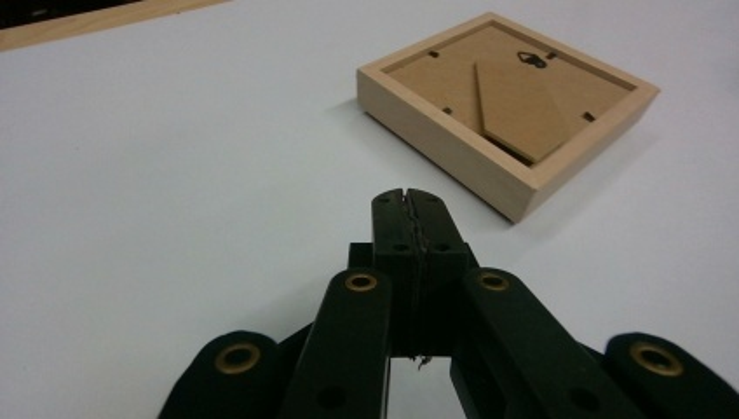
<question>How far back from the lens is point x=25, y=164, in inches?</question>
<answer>8.2 in</answer>
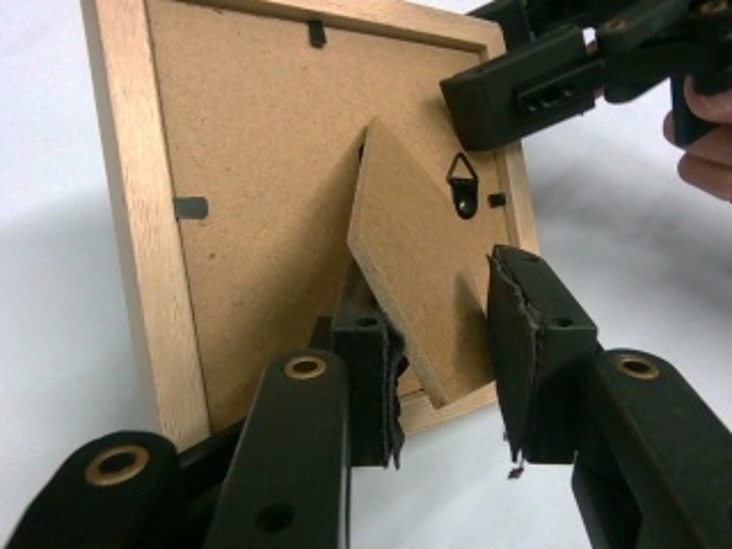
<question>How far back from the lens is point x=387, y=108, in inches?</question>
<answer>5.8 in</answer>
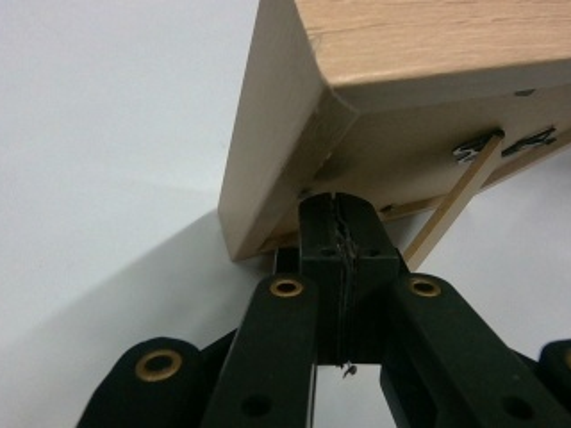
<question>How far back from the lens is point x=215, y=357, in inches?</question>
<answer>2.7 in</answer>
